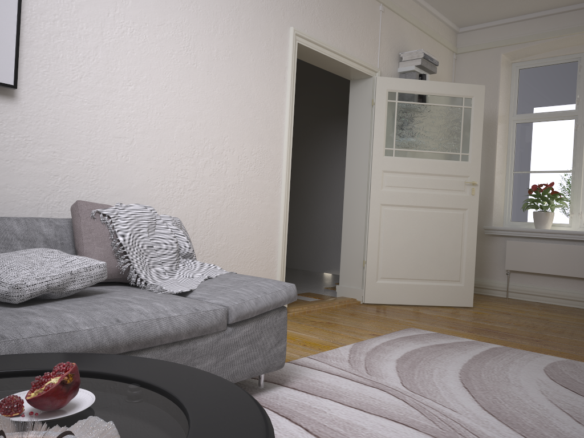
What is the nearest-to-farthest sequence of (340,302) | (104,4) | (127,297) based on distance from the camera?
(127,297) → (104,4) → (340,302)

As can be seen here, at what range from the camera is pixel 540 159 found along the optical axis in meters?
5.98

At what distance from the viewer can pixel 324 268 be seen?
24.5ft

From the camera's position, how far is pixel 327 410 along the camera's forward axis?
6.90ft

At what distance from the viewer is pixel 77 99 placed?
106 inches

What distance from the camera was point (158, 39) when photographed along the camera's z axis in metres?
3.04

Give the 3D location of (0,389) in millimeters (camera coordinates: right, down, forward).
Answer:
(-626, 343, 1016)

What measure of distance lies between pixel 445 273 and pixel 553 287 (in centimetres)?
146

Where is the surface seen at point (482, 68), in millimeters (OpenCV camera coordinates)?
(2036, -1801, 6033)

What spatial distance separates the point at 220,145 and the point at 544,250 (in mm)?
3811

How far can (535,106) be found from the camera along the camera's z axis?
6.02 m

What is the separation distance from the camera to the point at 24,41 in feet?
8.11

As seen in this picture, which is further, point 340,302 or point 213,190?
point 340,302

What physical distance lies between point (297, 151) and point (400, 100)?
127 inches

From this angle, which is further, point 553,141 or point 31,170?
point 553,141

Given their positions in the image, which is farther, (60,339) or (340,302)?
(340,302)

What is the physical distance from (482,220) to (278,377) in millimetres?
4187

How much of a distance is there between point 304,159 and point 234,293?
18.8 ft

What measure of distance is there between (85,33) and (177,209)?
112cm

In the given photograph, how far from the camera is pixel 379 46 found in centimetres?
489

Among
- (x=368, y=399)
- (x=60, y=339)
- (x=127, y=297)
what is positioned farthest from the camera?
(x=368, y=399)

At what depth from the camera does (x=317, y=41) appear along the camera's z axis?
13.6 ft

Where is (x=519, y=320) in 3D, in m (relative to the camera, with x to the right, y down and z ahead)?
(1.82, 0.88, 4.43)
